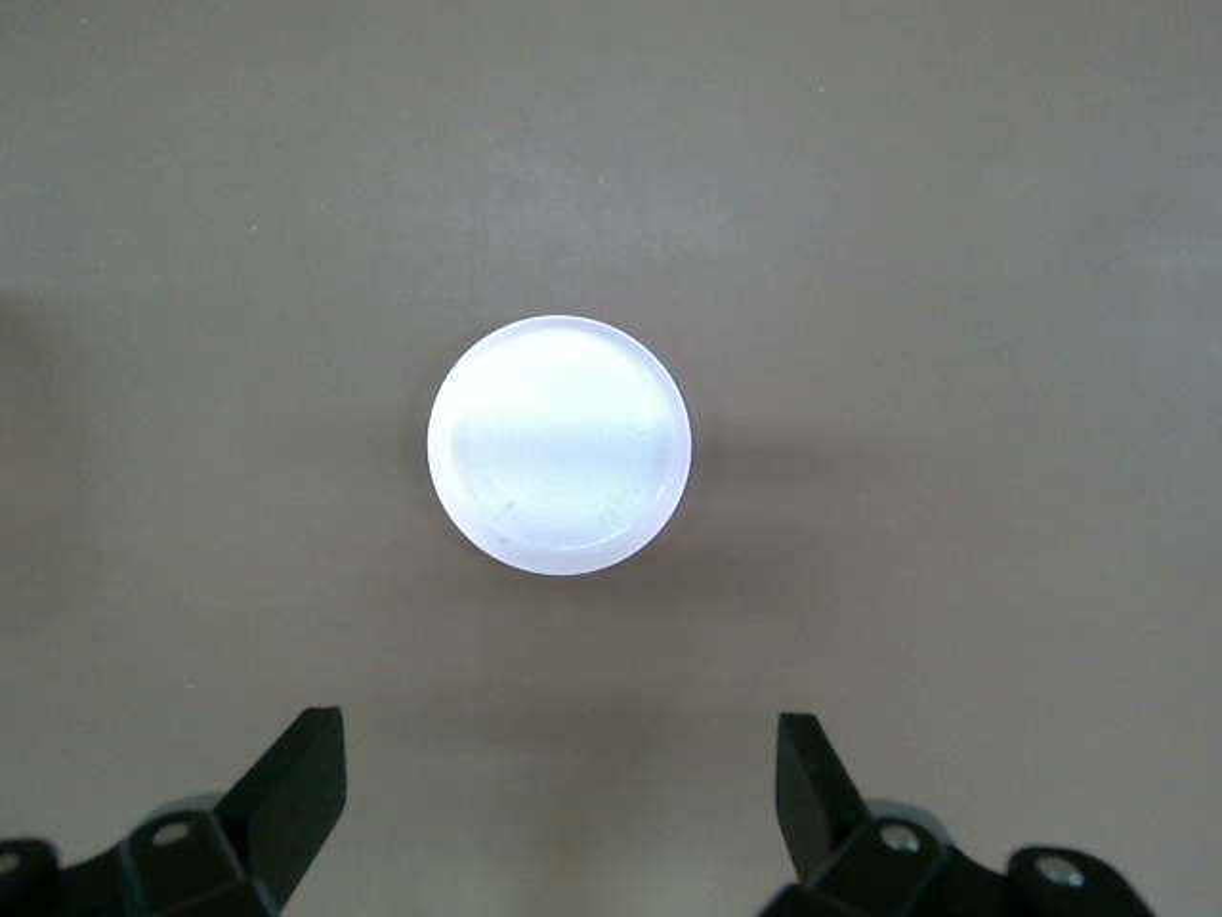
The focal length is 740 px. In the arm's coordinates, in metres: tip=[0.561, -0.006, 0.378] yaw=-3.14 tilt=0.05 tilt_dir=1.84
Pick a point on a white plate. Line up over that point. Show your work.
White plate: at (558, 444)
Where the gripper would land: (589, 461)
Error right in the picture ≈ -0.021 m
Error up in the picture ≈ 0.012 m
Picture right, in the arm's axes = (cos(yaw), sin(yaw)) = (cos(-3.14), sin(-3.14)) = (-1.000, -0.002)
Picture up, in the arm's axes = (-sin(yaw), cos(yaw)) = (0.002, -1.000)
Move = error right × picture right + error up × picture up = -0.021 × (-1.000, -0.002) + 0.012 × (0.002, -1.000) = (0.021, -0.012) m
Goal = tip + move = (0.561, -0.006) + (0.021, -0.012) = (0.582, -0.018) m
Length of the move = √(0.021² + (-0.012)²) = 0.024 m
Lined up to begin with (within 0.02 m)? 0.024 ≥ 0.02, so no
